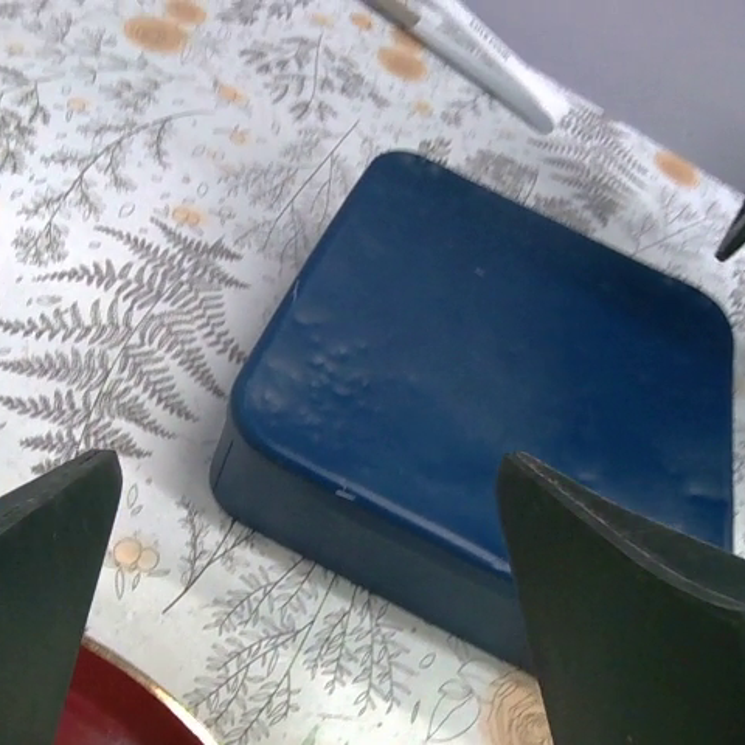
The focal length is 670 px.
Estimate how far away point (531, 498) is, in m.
0.127
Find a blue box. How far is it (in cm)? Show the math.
Location: (472, 340)
Opposite edges: (277, 313), (730, 539)
Size in pixels = sqrt((730 - 277)^2 + (539 - 313)^2) = 506 px
Actual size: about 18.4 cm
Distance from the camera = focal length * actual size / size in pixels = 670 * 18.4 / 506 = 24.4 cm
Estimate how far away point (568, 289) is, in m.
0.295
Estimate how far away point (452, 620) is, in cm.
24.8
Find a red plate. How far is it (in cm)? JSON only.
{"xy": [120, 713], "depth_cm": 19.9}
